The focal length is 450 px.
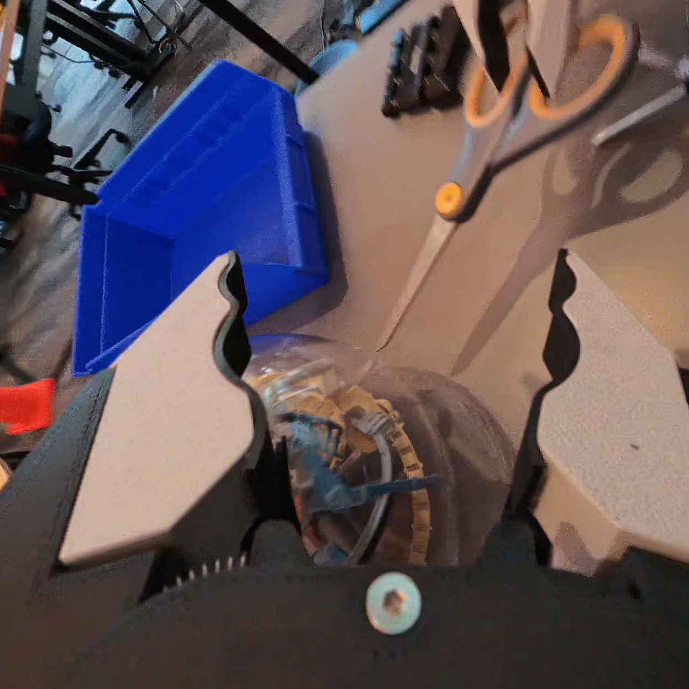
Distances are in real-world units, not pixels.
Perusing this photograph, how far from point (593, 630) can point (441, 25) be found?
1.321 feet

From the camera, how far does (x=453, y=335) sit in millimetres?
315

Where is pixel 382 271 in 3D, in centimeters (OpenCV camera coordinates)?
(3.4, -6.4, 36.7)

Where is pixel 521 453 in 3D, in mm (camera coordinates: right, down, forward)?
(31, 18, 75)

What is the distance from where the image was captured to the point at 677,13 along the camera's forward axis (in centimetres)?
23.0

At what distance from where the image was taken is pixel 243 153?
48.8cm

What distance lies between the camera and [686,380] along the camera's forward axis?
77 mm

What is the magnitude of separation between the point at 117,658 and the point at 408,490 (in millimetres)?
187

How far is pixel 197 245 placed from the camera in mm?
570

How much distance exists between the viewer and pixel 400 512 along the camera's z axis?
0.242 m

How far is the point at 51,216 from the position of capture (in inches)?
141.92

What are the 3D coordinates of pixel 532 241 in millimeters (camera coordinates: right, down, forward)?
(128, -70, 280)

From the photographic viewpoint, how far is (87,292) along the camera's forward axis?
53.4 cm

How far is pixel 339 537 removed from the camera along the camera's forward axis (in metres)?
0.227
